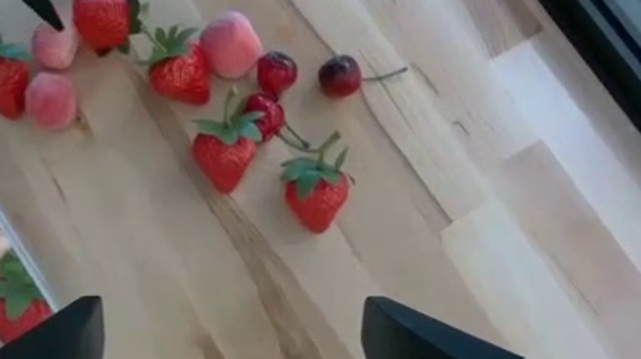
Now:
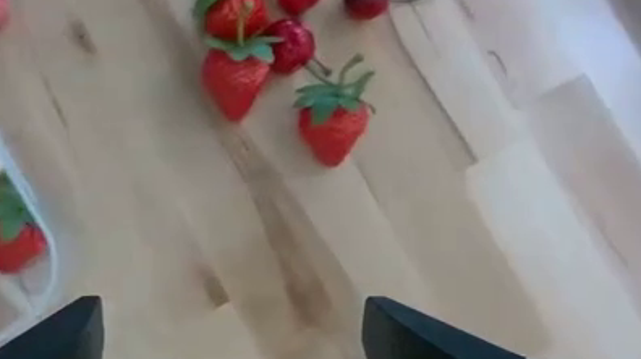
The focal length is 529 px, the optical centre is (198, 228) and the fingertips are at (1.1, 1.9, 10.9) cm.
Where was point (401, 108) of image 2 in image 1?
[378, 175]
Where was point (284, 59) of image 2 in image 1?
[263, 131]
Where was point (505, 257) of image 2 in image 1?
[485, 309]
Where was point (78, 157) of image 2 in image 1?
[79, 233]
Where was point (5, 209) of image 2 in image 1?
[12, 285]
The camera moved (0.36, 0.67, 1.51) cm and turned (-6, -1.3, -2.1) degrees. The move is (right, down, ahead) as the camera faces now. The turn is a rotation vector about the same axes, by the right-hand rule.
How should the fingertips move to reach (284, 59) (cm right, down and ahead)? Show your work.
Same point in image 1: (263, 131)
Lens distortion: small, but the shift is too small to rely on once the turn is undone
Depth ≈ 25.3 cm
Right of the camera = (x − centre x) × depth / focal length = (284 − 198) × 25.3 / 529 = 4.1 cm
Down from the camera = (y − centre y) × depth / focal length = (59 − 228) × 25.3 / 529 = -8.1 cm
From the fingertips = (right, down, depth) − fingertips = (4.1, -8.1, 25.3) − (1.1, 1.9, 10.9) = (3.0, -10.0, 14.4) cm
If I closed now, would that point be between the fingertips? no
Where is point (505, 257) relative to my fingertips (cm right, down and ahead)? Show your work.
Same point in image 1: (485, 309)
Lens distortion: small, but the shift is too small to rely on once the turn is undone
Depth ≈ 26.1 cm
Right of the camera ≈ 15.3 cm
Down from the camera ≈ 1.5 cm
From the fingertips = (right, down, depth) − fingertips = (15.3, 1.5, 26.1) − (1.1, 1.9, 10.9) = (14.2, -0.4, 15.2) cm
If I closed now, would that point be between the fingertips? no
